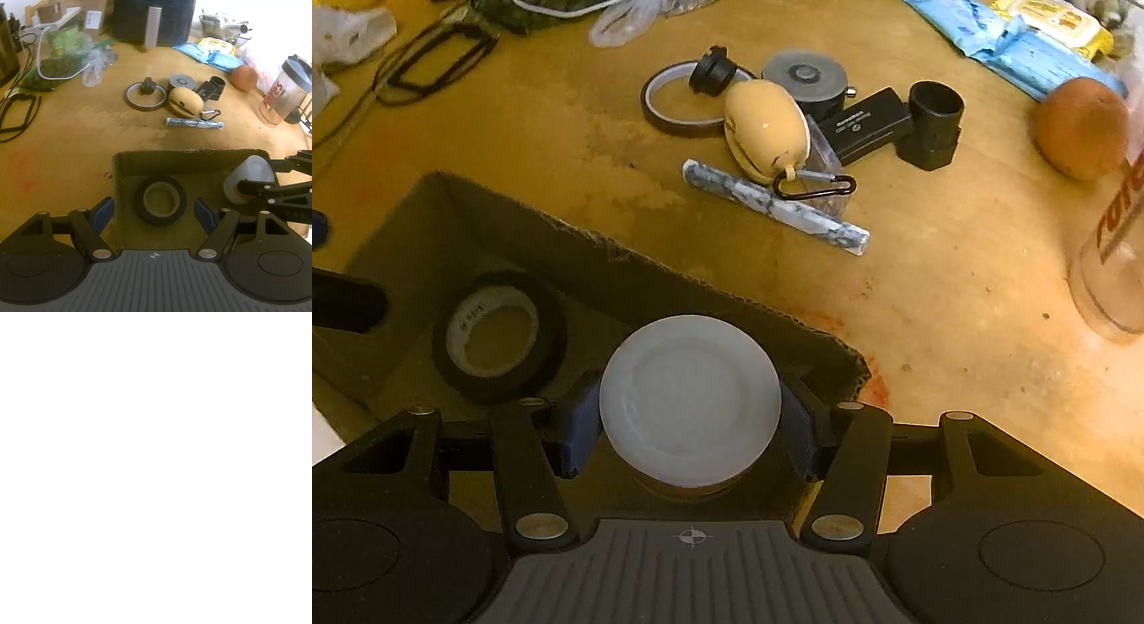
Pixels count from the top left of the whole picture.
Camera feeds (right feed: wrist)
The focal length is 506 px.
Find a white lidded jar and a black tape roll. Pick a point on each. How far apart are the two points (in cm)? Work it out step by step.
White lidded jar: pixel (688, 390), depth ≈ 12.6 cm
Black tape roll: pixel (499, 325), depth ≈ 26.4 cm
Gap in the image plane ≈ 10.6 cm
Depth gap = 26.4 - 12.6 = 13.8 cm
Straight-line distance = sqrt(gap in the image plane^2 + depth gap^2) = sqrt(10.6^2 + 13.8^2) = 17.4 cm
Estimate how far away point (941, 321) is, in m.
0.250
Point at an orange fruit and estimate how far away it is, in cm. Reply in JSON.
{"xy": [1082, 127], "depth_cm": 26.3}
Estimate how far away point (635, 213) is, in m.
0.310
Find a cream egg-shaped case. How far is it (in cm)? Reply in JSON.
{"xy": [764, 125], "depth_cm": 27.1}
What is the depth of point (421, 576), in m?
0.043
